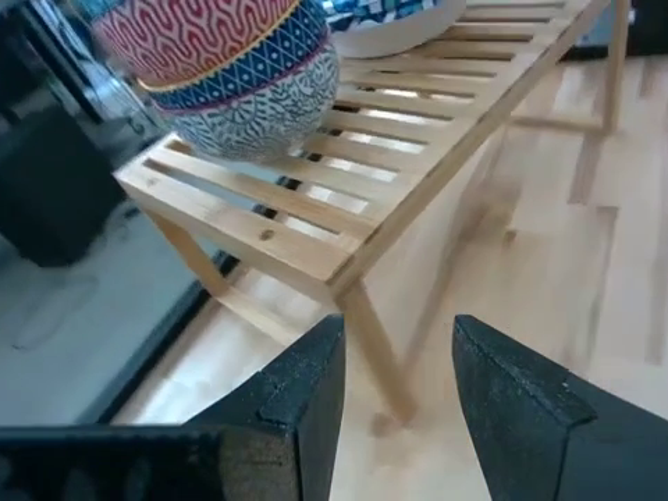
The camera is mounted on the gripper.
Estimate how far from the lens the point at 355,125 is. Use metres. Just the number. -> 0.298
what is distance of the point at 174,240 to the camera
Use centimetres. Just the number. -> 41.8
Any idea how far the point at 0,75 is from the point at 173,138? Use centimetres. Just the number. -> 329.6
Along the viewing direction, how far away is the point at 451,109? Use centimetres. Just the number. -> 27.6
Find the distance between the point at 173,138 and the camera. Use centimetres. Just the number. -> 38.4
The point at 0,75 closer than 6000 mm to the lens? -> yes
